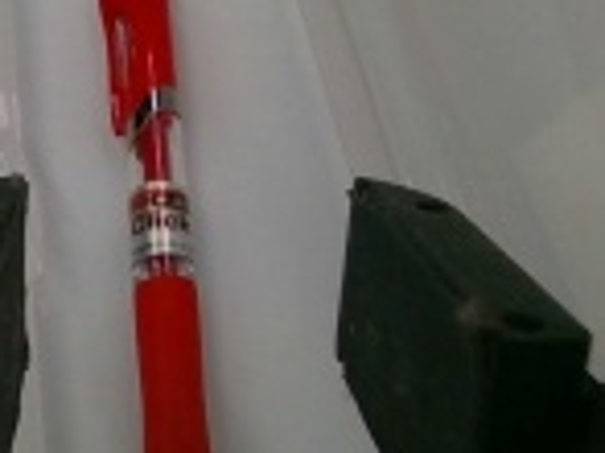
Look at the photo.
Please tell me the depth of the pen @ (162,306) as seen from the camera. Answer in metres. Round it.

0.16 m

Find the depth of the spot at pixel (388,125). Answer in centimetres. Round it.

19 cm

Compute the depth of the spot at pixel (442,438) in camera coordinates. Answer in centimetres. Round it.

8 cm

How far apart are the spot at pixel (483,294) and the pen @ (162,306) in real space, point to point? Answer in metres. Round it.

0.09 m

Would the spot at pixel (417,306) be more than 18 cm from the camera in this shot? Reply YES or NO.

NO

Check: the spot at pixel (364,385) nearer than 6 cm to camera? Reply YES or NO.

NO

